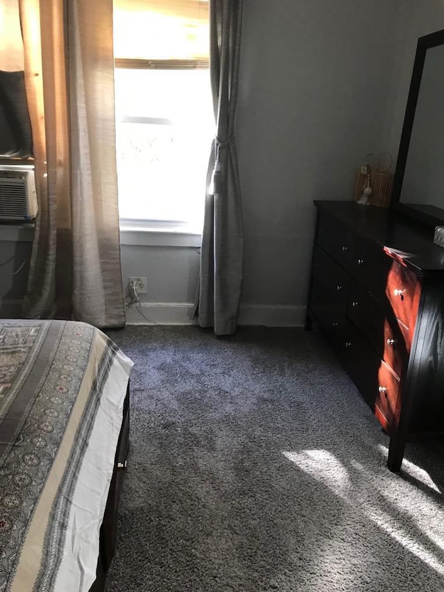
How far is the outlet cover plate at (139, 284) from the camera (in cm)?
319.7
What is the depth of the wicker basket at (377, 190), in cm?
294.1
